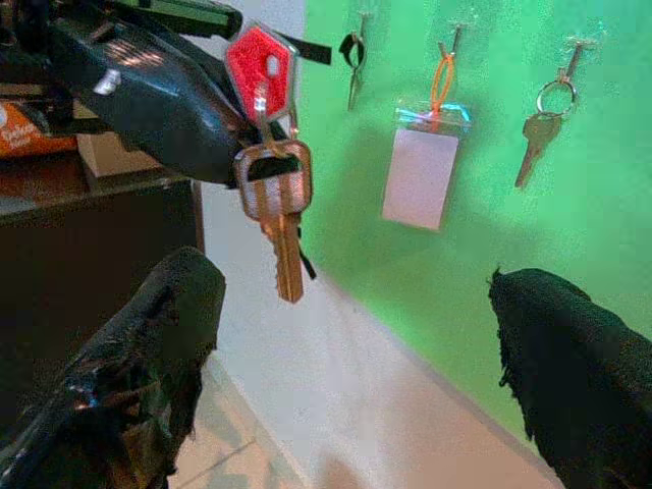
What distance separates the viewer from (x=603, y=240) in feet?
0.743

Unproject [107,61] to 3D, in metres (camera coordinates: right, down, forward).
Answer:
(-0.061, -0.050, 0.113)

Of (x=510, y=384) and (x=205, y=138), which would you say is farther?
(x=205, y=138)

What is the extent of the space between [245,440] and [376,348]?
554 mm

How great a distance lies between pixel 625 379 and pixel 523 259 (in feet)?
0.732

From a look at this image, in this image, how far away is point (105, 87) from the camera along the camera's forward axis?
0.114m

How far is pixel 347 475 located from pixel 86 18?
648 mm

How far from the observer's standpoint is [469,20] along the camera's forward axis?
0.248 metres

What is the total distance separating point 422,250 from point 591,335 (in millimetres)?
267

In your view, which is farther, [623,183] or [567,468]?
[623,183]

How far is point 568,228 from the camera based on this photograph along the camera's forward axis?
0.786 feet

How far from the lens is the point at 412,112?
0.293 m

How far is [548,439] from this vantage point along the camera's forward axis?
7.6 centimetres

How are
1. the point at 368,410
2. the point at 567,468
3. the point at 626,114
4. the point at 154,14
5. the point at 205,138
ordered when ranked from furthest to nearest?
the point at 368,410 → the point at 626,114 → the point at 154,14 → the point at 205,138 → the point at 567,468

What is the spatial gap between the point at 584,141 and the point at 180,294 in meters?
0.227

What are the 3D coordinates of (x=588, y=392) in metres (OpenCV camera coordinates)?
(0.043, 0.025, 0.067)

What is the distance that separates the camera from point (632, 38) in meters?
0.192

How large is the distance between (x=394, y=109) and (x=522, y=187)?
112 mm

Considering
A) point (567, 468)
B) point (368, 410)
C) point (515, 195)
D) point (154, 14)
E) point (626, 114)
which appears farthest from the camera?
point (368, 410)

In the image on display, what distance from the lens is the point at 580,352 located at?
0.228 feet

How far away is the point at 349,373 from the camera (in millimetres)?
507

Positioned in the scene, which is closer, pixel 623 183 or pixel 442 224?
pixel 623 183

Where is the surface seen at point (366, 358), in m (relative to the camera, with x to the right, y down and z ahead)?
(0.045, 0.132, 0.467)
